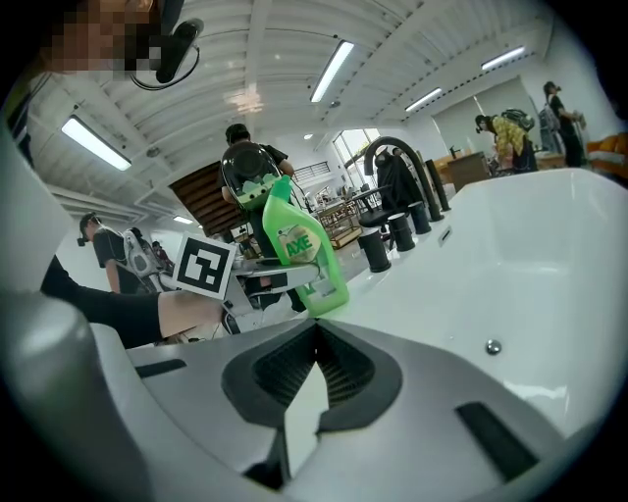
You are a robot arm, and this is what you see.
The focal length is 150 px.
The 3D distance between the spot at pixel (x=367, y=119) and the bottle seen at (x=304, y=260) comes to 17 ft.
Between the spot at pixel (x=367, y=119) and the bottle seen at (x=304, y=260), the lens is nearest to the bottle seen at (x=304, y=260).
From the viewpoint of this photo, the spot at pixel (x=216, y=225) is 12 ft away.
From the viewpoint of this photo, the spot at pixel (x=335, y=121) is 10 ft away.
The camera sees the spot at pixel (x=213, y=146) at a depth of 7 ft.
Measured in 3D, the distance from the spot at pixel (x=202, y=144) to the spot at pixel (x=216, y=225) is 7 ft.
